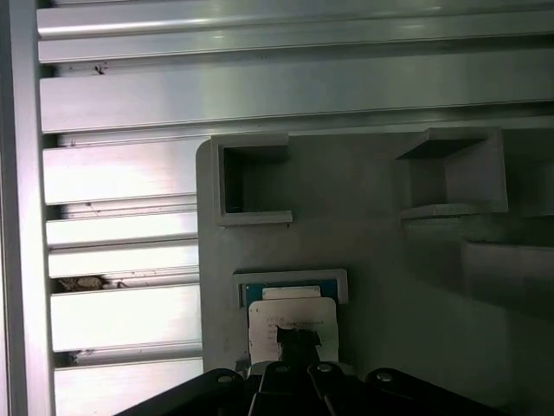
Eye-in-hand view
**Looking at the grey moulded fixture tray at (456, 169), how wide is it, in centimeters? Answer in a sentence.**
To fit around the grey moulded fixture tray at (456, 169), the fingers should spread 4.6 centimeters.

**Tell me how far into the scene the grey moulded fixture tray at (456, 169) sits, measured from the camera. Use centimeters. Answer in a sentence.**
In camera coordinates, the grey moulded fixture tray at (456, 169) has a depth of 17.4 centimeters.

